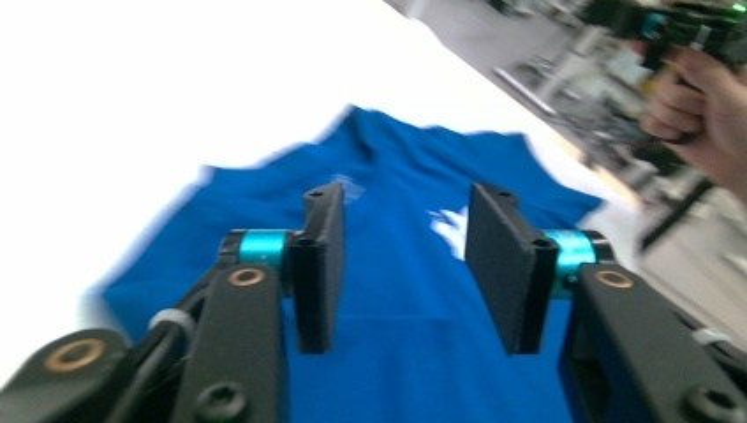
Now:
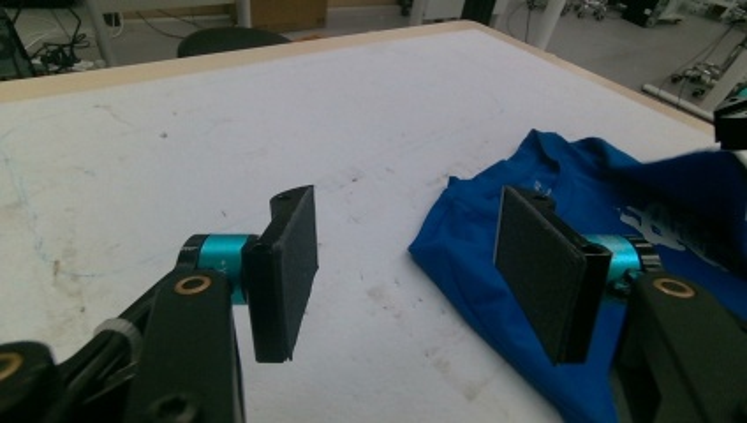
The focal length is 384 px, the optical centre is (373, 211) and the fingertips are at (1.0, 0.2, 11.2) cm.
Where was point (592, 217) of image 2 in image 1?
[403, 222]
